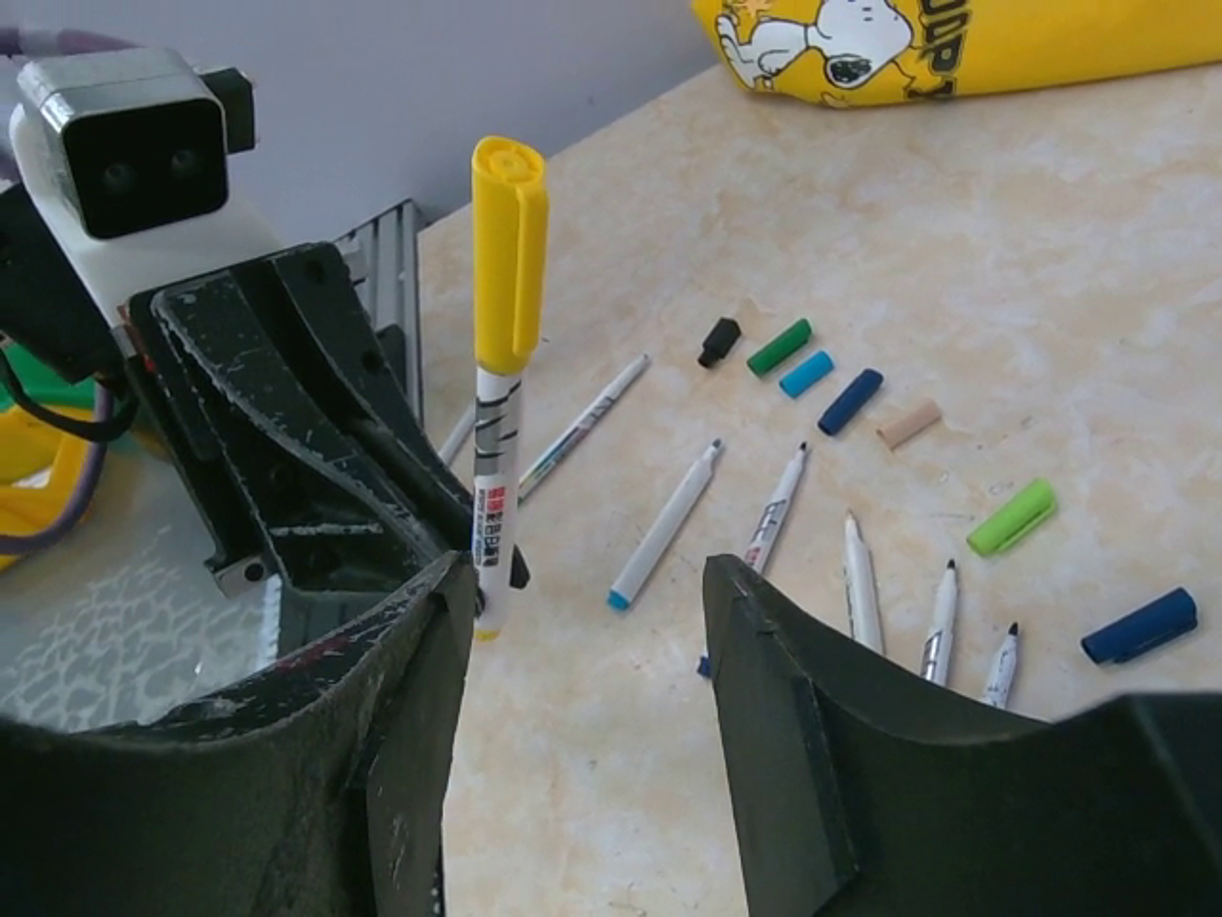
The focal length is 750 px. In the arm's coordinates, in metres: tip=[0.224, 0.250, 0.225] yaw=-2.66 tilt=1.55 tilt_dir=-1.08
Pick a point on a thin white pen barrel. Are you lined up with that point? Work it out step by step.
Thin white pen barrel: at (499, 392)
Spot straight below the gripper: (801, 814)
Offset right in the picture: about -0.007 m
Offset up in the picture: about 0.025 m
Picture right, in the arm's axes = (cos(yaw), sin(yaw)) = (cos(-2.66), sin(-2.66)) = (-0.886, -0.463)
Picture up, in the arm's axes = (-sin(yaw), cos(yaw)) = (0.463, -0.886)
Move = offset right * picture right + offset up * picture up = -0.007 * (-0.886, -0.463) + 0.025 * (0.463, -0.886) = (0.018, -0.019) m
New position = tip + move = (0.224, 0.250) + (0.018, -0.019) = (0.242, 0.231) m
Distance to move = sqrt(0.018^2 + (-0.019)^2) = 0.026 m
Lined up (within 0.02 m)? 0.026 >= 0.02, so no
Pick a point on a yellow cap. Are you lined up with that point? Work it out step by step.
Yellow cap: at (506, 170)
Spot straight below the gripper: (801, 814)
Offset right in the picture: about 0.014 m, after correcting for the viewing angle (in raw pixels, the point is left of the landing spot)
Offset up in the picture: about 0.032 m
Picture right, in the arm's axes = (cos(yaw), sin(yaw)) = (cos(-2.66), sin(-2.66)) = (-0.886, -0.463)
Picture up, in the arm's axes = (-sin(yaw), cos(yaw)) = (0.463, -0.886)
Move = offset right * picture right + offset up * picture up = 0.014 * (-0.886, -0.463) + 0.032 * (0.463, -0.886) = (0.002, -0.035) m
New position = tip + move = (0.224, 0.250) + (0.002, -0.035) = (0.226, 0.215) m
Distance to move = sqrt(0.002^2 + (-0.035)^2) = 0.035 m
Lined up (within 0.02 m)? 0.035 >= 0.02, so no
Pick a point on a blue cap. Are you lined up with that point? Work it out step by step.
Blue cap: at (1169, 616)
Spot straight below the gripper: (801, 814)
Offset right in the picture: about 0.151 m
Offset up in the picture: about 0.051 m
Picture right, in the arm's axes = (cos(yaw), sin(yaw)) = (cos(-2.66), sin(-2.66)) = (-0.886, -0.463)
Picture up, in the arm's axes = (-sin(yaw), cos(yaw)) = (0.463, -0.886)
Move = offset right * picture right + offset up * picture up = 0.151 * (-0.886, -0.463) + 0.051 * (0.463, -0.886) = (-0.110, -0.115) m
New position = tip + move = (0.224, 0.250) + (-0.110, -0.115) = (0.114, 0.135) m
Distance to move = sqrt((-0.110)^2 + (-0.115)^2) = 0.159 m
Lined up (within 0.02 m)? 0.159 >= 0.02, so no
